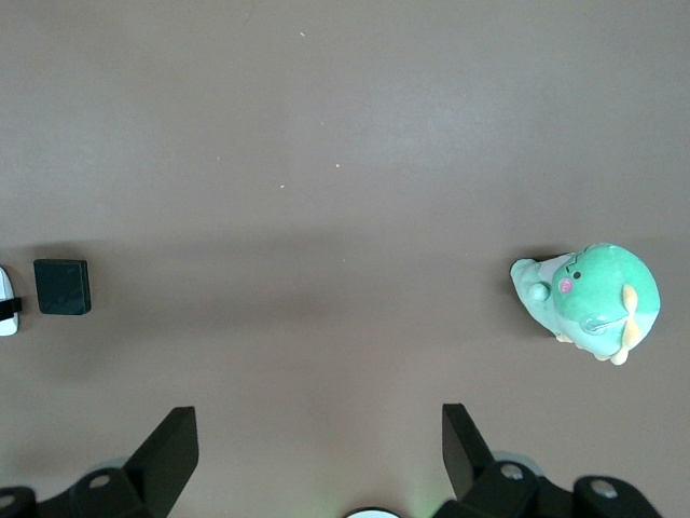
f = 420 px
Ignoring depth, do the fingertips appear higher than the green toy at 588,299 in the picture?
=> No.
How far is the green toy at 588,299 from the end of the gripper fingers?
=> About 0.385 m.
